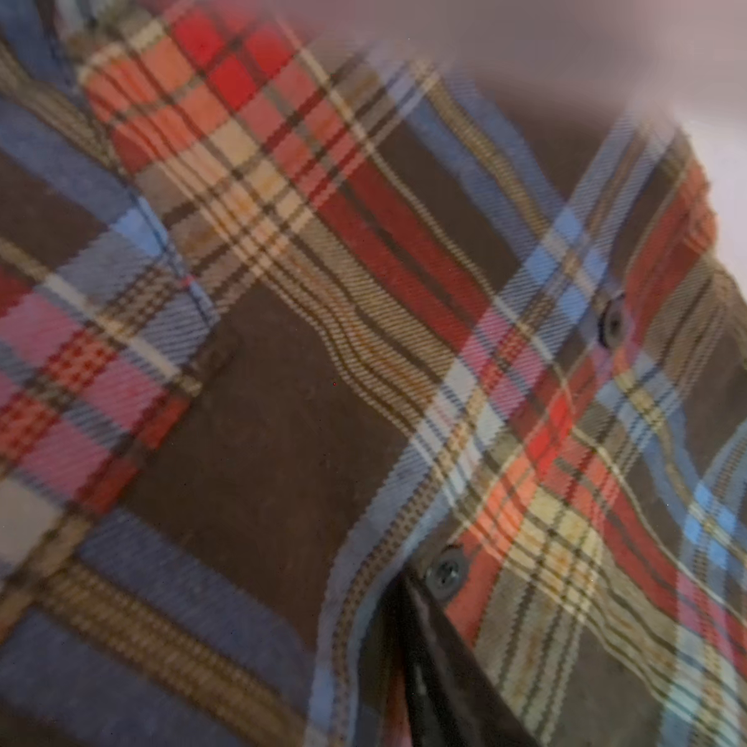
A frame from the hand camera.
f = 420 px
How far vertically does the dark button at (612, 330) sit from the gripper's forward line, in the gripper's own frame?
up 4 cm
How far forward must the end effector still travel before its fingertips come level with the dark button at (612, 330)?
6 cm
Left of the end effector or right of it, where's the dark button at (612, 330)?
right
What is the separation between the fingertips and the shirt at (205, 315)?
7 cm
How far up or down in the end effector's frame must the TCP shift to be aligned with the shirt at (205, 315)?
up 6 cm
